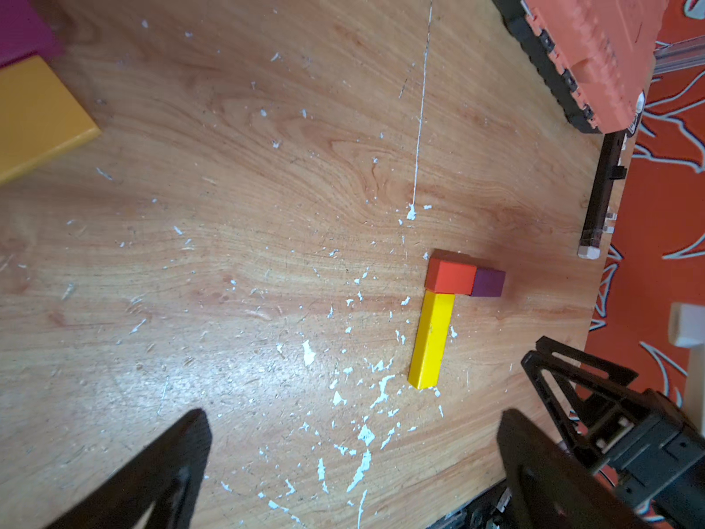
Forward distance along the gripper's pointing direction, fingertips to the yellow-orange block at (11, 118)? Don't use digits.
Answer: six centimetres
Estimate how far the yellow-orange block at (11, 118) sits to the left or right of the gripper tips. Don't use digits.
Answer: left: thirteen centimetres
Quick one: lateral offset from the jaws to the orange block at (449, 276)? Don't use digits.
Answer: right: nine centimetres
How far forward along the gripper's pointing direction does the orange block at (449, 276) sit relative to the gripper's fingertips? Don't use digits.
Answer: eighteen centimetres
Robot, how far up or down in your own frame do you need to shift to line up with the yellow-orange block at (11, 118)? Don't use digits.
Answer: up: eight centimetres
